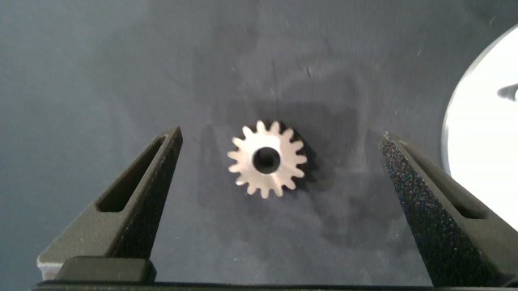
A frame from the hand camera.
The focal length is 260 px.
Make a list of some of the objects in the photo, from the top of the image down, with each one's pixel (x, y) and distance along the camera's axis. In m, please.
- white round disc: [480, 136], 0.142 m
- metal gear: [267, 160], 0.150 m

